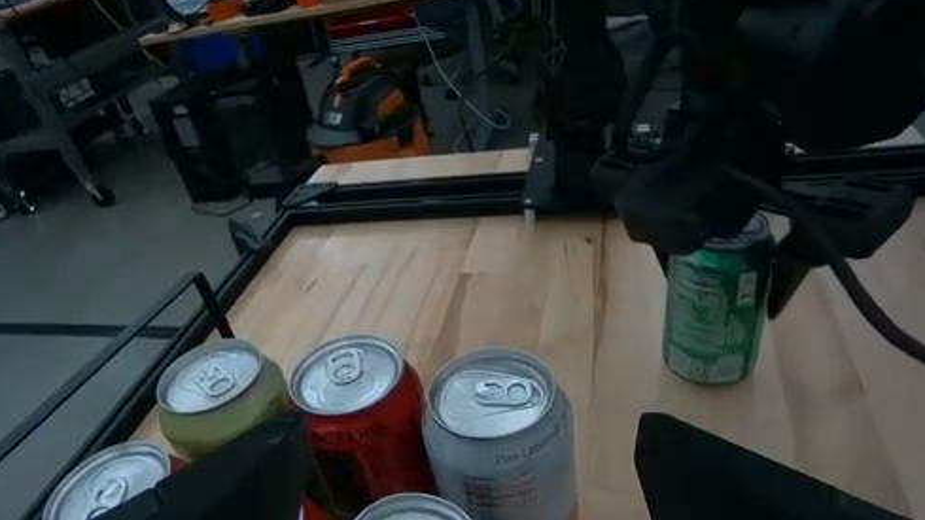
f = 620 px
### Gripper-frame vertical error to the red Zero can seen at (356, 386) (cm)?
6.1 down

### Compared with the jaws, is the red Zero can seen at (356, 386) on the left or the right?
left

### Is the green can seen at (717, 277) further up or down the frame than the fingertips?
up

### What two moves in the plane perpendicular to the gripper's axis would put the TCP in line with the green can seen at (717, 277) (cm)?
17.3 right, 3.9 down

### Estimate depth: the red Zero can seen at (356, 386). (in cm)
28.0

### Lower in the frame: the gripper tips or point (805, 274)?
the gripper tips

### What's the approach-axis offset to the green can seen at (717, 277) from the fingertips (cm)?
27.4

